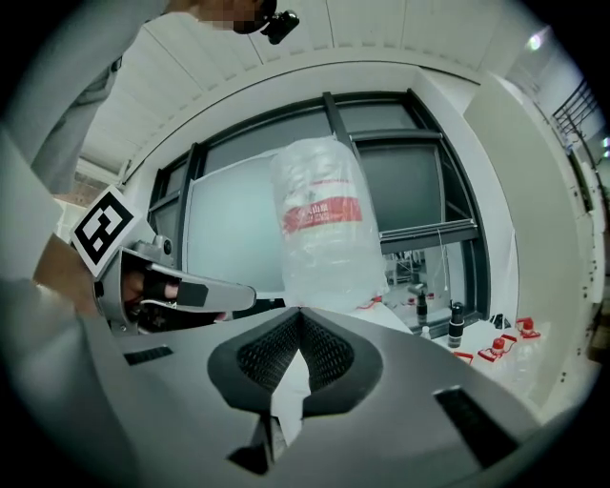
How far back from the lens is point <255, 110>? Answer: Approximately 120.1 cm.
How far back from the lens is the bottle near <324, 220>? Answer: Approximately 28.6 cm.
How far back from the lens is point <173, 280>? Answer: Approximately 9.8 cm.
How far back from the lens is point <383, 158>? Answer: Approximately 97.6 cm.
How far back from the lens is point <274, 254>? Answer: Approximately 102.8 cm.
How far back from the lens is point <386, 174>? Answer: Approximately 96.2 cm.
